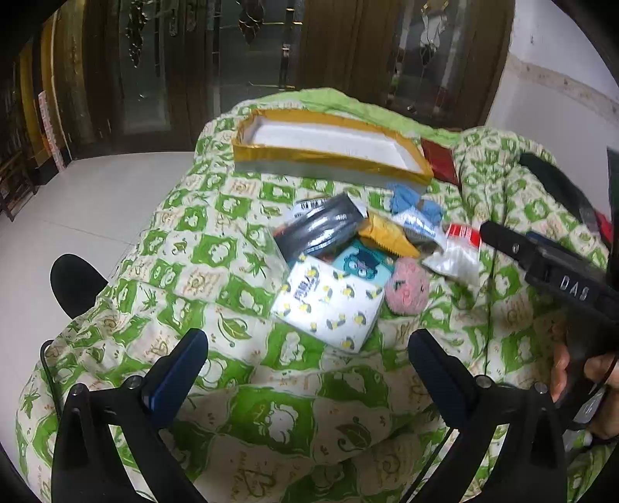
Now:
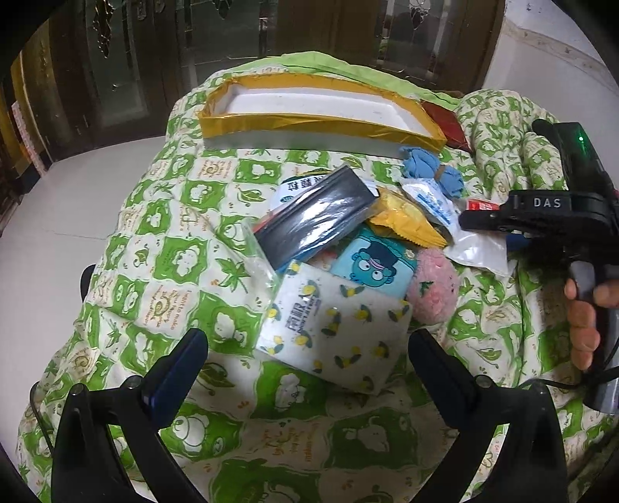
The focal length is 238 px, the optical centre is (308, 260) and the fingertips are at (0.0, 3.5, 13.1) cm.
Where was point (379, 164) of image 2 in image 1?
[375, 194]
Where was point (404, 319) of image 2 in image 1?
[378, 298]
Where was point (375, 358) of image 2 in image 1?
[356, 324]
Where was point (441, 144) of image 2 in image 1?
[430, 179]
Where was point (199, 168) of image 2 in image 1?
[230, 185]
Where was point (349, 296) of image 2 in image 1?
[339, 279]
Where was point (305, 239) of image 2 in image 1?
[311, 242]
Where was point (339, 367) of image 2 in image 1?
[329, 328]
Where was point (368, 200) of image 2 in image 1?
[357, 217]
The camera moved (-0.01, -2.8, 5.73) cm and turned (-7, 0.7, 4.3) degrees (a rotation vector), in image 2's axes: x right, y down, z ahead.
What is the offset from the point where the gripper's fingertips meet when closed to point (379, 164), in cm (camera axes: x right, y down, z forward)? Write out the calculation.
Same point in image 1: (375, 194)
Lens distortion: too large to triangulate
Estimated depth ≈ 24.9 cm
Right of the camera ≈ 8.2 cm
Down from the camera ≈ -11.0 cm
From the fingertips = (right, down, depth) - fingertips = (8.2, -11.0, 24.9) - (0.0, 3.5, 13.1) = (8.2, -14.5, 11.8) cm
Between the fingers? no
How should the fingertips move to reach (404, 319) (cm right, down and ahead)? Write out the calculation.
Same point in image 1: (378, 298)
Lens distortion: small
Without the rotation = (378, 298) rotated by (7, -0.7, -4.3) degrees = (376, 263)
Disparity in y = 263 - 319 = -56 px
Pixels from centre = 263 - 260 = 3 px
Depth = (focal length * move down - pixels from centre * move ahead) / disparity = (238 * (-2.8) - 3 * 5.73) / (-56) = (-666.4 - 17.19) / (-56) = -683.59 / (-56) = 12.2 cm
Right of the camera ≈ 5.4 cm
Down from the camera ≈ 3.3 cm
From the fingertips = (right, down, depth) - fingertips = (5.4, 3.3, 12.2) - (0.0, 3.5, 13.1) = (5.4, -0.2, -0.9) cm
Between the fingers? no
